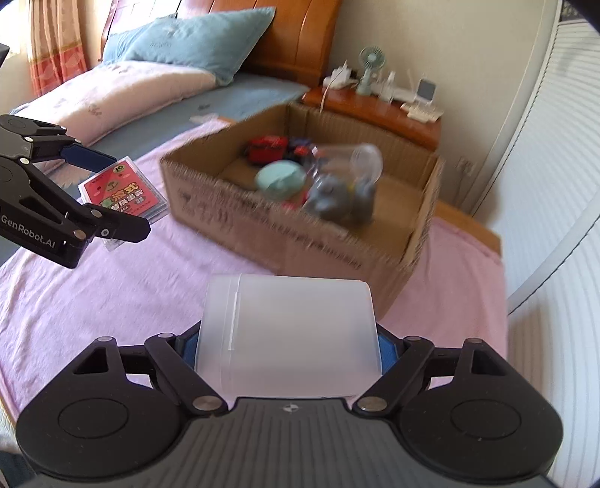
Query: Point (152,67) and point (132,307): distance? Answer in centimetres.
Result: 97.2 cm
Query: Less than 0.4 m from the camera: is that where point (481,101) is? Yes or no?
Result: no
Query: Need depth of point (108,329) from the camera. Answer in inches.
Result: 8.0 in
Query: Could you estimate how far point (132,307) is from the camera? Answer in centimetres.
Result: 22.2 cm
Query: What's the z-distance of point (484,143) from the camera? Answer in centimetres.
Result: 93.1 cm
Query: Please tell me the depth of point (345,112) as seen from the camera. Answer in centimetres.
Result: 80.7 cm
